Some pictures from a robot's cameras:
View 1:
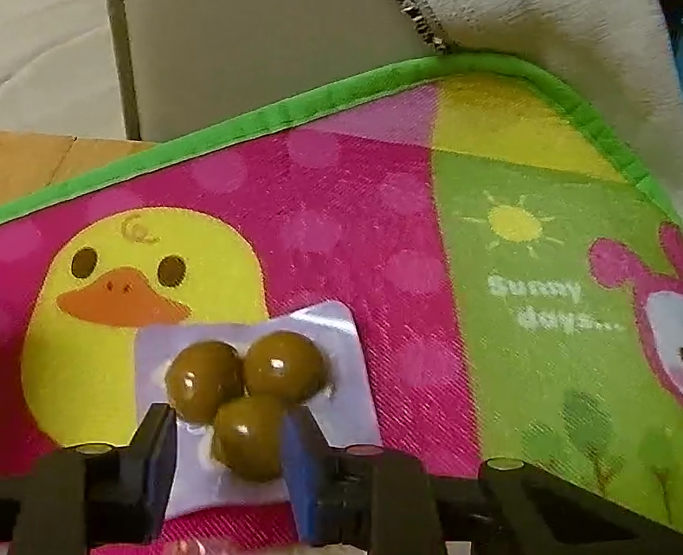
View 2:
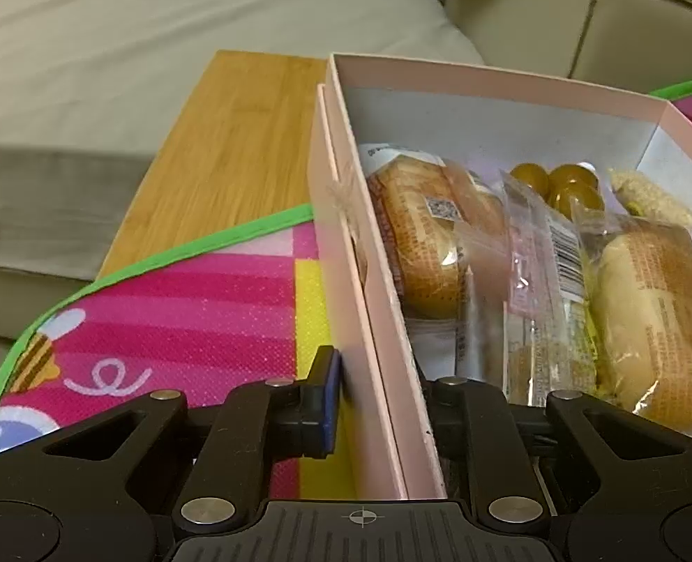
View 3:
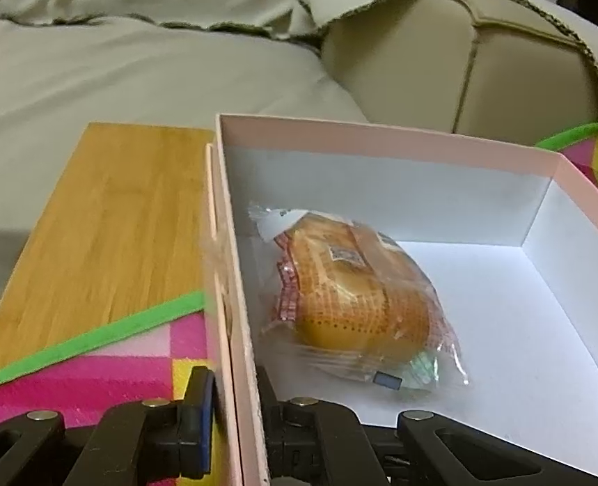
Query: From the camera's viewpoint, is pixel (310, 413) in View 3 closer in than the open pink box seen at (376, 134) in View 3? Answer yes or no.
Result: yes
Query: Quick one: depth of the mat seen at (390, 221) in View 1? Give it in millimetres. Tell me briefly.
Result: Estimated at 274 mm.
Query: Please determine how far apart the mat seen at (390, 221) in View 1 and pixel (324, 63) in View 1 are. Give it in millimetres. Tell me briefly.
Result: It comes to 77 mm.
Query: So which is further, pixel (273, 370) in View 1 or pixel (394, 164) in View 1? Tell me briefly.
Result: Pixel (394, 164) in View 1.
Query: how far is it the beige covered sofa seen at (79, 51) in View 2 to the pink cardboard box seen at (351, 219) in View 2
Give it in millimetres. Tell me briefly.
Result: Roughly 504 mm.
